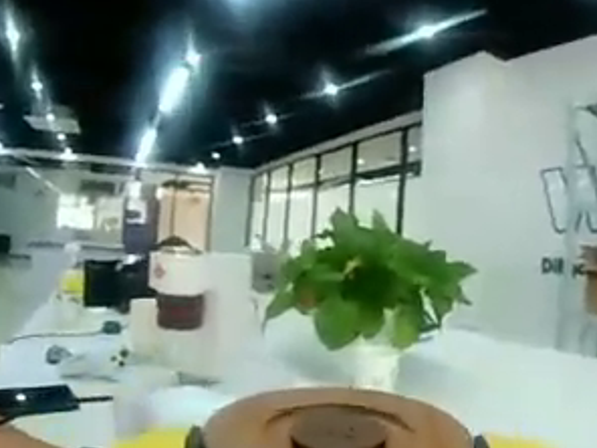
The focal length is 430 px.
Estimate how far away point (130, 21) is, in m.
2.874
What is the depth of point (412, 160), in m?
4.595
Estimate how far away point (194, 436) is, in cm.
9.5
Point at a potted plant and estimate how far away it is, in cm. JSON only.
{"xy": [380, 289], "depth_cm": 69.1}
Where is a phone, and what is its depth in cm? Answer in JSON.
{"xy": [17, 400], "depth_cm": 38.0}
